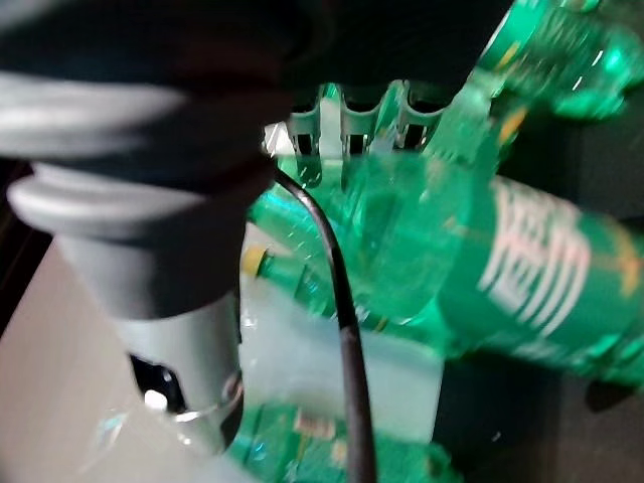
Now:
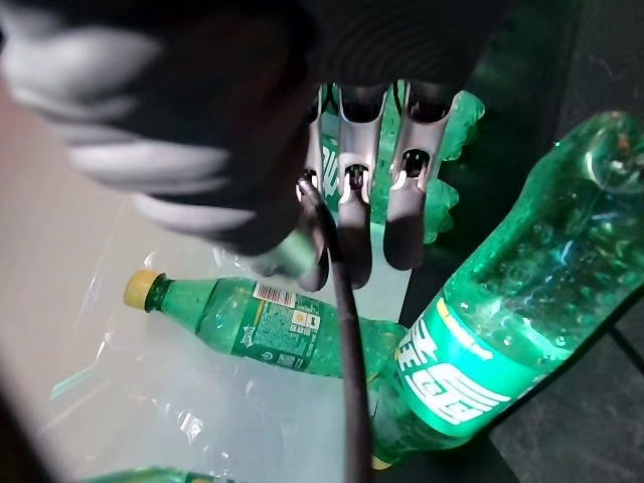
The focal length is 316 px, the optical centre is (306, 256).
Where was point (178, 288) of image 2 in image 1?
hidden
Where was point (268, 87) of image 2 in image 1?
on the gripper
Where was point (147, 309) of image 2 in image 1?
hidden
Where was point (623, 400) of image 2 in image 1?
out of view
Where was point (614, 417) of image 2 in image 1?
out of view
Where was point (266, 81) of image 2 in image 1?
on the gripper
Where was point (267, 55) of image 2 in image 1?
on the gripper
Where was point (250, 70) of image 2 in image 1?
on the gripper
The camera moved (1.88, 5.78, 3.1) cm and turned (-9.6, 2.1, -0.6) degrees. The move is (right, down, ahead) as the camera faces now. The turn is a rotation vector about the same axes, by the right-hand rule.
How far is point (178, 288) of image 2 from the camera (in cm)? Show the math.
Same point in image 1: hidden, so can't triangulate
Estimated depth ≈ 21.9 cm
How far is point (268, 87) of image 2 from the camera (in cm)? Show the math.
Same point in image 1: it moves with the camera, so can't triangulate
Estimated depth ≈ 5.4 cm
